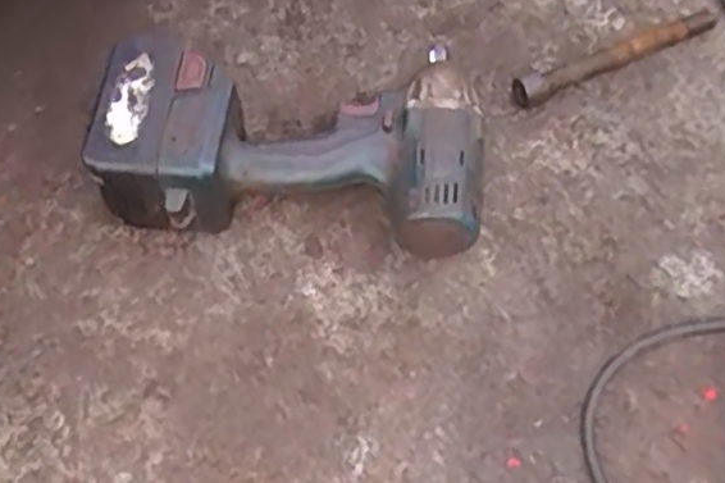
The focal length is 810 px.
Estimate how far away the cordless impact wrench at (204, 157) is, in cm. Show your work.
Edges: (89, 127), (483, 162)
True size across the line of sight ≈ 26.0 cm
Size in pixels = √((483 - 89)² + (162 - 127)²) = 396 px
Depth = focal length × true size / size in pixels = 810 × 26.0 / 396 = 53.2 cm
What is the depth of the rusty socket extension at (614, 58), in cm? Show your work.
Edges: (512, 97), (717, 20)
True size across the line of sight ≈ 15.9 cm
Size in pixels = √((717 - 512)² + (97 - 20)²) = 219 px
Depth = focal length × true size / size in pixels = 810 × 15.9 / 219 = 58.8 cm
